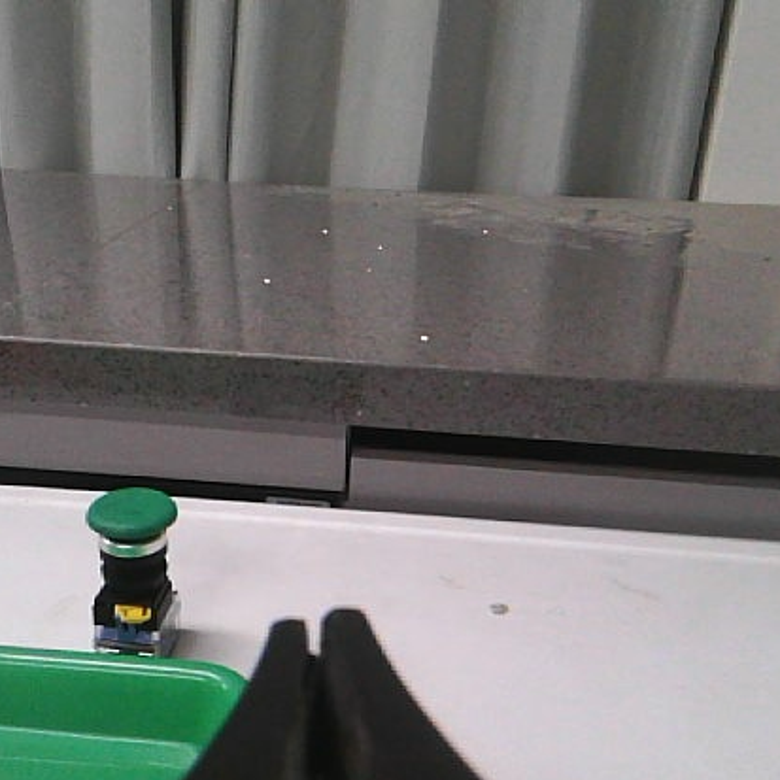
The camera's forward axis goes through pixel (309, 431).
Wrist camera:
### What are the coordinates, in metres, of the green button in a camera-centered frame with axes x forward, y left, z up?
0.395, 0.077, -0.035

